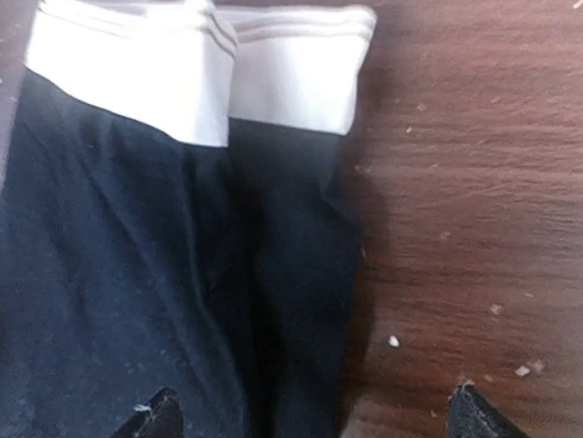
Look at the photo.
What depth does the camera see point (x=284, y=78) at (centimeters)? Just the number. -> 12
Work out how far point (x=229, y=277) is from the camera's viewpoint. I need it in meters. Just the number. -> 0.13
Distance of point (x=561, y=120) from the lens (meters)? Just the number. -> 0.10
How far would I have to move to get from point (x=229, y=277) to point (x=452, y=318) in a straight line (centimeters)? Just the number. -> 7
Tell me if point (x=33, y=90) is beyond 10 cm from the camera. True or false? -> true
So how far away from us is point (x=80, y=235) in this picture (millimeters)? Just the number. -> 152
